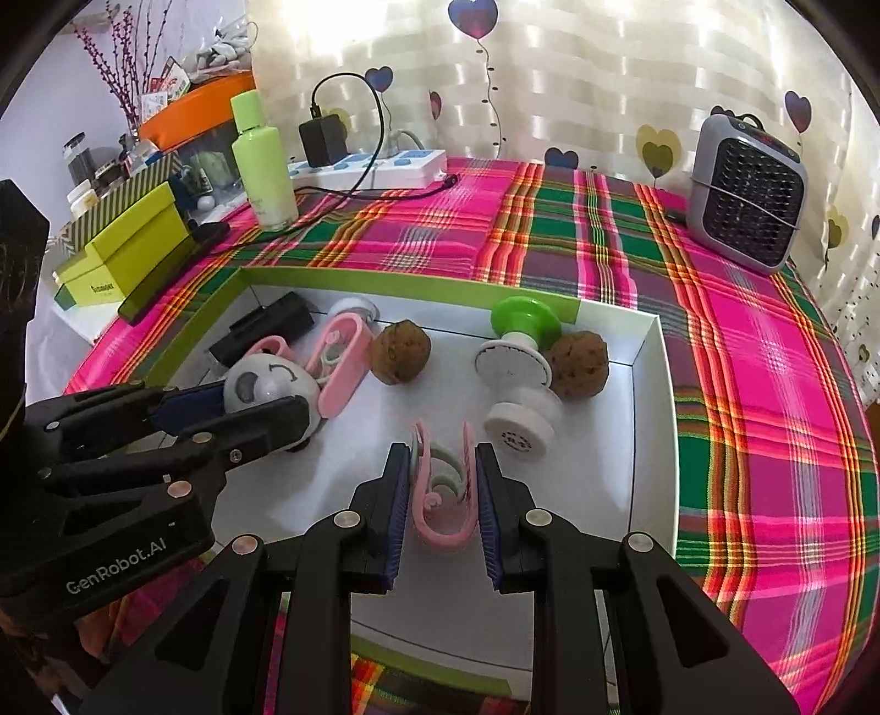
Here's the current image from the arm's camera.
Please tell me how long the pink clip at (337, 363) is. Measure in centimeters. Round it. I make the pink clip at (337, 363) about 5cm.
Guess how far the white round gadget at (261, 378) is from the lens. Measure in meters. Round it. Somewhere near 0.13m.
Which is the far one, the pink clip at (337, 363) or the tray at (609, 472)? It would be the pink clip.
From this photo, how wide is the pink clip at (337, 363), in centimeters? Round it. Just about 3cm.
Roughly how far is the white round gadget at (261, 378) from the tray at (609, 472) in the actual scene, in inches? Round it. Just about 6in.
